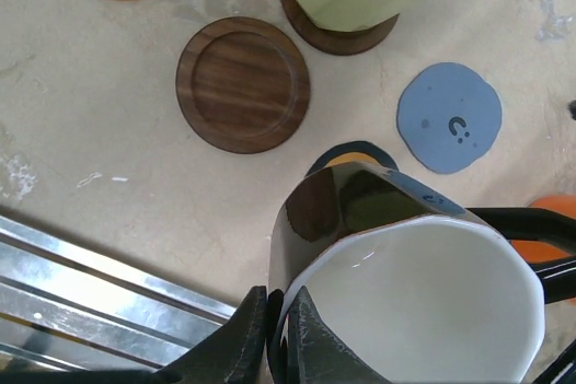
Give me the width of the grey-blue coaster at column 448, row 115, please. Answer in centimeters. -> 8.2 cm
The brown coaster at column 244, row 89 width, in centimeters? -> 8.9 cm
What depth would a depth sensor at the camera report for the brown coaster at column 244, row 89, in centimeters? -> 28.8 cm
Distance of the grey-blue coaster at column 448, row 115 from the lens, in centimeters? -> 33.1 cm
